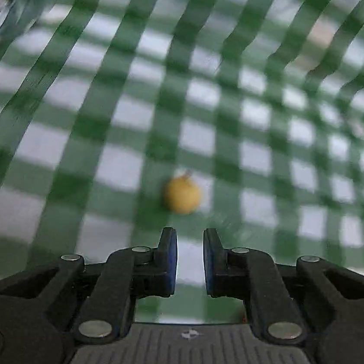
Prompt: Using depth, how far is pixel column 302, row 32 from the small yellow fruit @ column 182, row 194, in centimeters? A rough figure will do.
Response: 27 cm

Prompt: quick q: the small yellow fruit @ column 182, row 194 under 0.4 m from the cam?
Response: yes

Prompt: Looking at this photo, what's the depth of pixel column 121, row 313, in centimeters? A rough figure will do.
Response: 7 cm

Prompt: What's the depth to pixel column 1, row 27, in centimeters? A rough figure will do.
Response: 25 cm

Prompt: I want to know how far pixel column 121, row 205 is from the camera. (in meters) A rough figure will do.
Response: 0.23 m

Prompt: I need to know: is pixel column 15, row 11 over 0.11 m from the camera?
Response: yes

